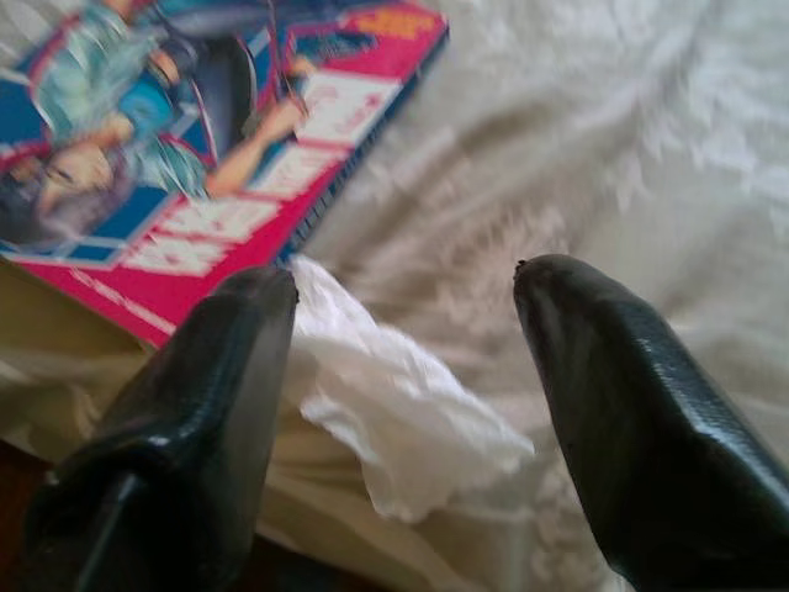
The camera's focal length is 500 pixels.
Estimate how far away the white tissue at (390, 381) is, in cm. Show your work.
Physical span: about 4.2 cm
Endpoints: (338, 439), (421, 347)
Span in the image = sqrt((421 - 338)^2 + (439 - 347)^2) = 124 px
Distance = focal length * physical span / span in the image = 500 * 4.2 / 124 = 16.9 cm
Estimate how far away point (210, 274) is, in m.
0.18
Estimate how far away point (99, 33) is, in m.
0.22
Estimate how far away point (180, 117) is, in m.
0.21
